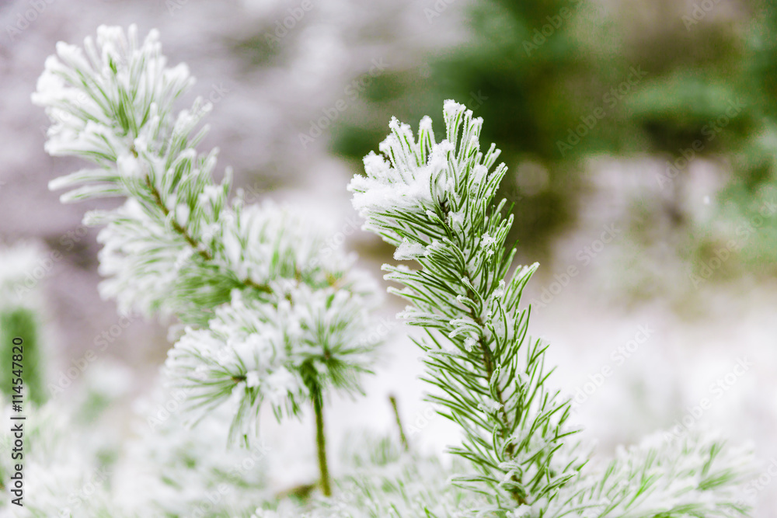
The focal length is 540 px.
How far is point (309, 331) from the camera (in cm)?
30.7
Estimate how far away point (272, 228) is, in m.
0.346
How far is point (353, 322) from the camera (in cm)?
31.4
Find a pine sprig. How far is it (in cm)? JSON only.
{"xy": [200, 241], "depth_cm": 32.2}
